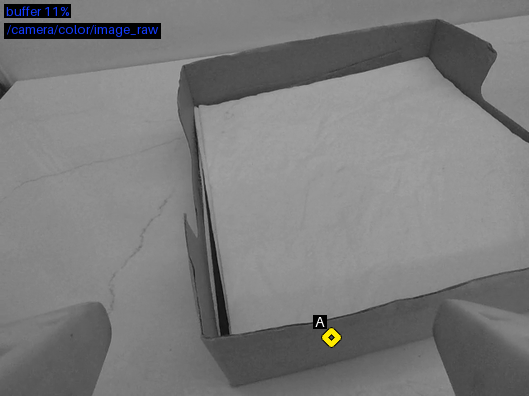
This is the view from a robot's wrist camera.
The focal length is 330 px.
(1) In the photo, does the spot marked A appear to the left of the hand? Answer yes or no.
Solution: No
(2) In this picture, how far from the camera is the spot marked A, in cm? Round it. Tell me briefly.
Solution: The camera is 12 cm from the spot marked A.
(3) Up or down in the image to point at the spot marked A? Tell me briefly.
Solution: Direction: down.
